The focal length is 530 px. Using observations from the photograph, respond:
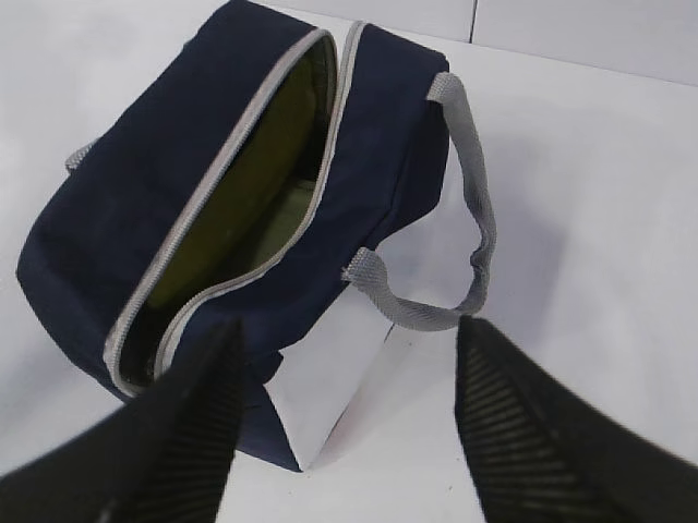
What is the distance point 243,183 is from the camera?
354mm

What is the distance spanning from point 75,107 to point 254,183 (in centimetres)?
33.6

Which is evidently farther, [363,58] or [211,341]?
[363,58]

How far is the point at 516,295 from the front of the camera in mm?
428

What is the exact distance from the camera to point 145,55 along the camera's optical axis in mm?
630

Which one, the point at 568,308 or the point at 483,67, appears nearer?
the point at 568,308

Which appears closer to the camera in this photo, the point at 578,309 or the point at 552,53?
the point at 578,309

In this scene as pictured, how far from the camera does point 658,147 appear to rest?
1.648ft

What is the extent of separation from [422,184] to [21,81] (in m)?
0.534

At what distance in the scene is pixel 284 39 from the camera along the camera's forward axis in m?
0.289

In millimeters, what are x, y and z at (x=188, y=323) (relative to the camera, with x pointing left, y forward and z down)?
(73, 239, 36)

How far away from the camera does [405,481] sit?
361 millimetres

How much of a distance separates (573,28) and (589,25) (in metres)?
0.015

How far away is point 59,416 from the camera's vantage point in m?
0.388

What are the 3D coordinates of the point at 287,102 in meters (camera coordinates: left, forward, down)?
(0.043, 0.358, -0.093)

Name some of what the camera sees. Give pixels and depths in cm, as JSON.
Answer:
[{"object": "grey zipper", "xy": [212, 179], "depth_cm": 25.5}]

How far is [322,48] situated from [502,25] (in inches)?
12.24

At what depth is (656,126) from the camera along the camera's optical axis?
0.516 meters
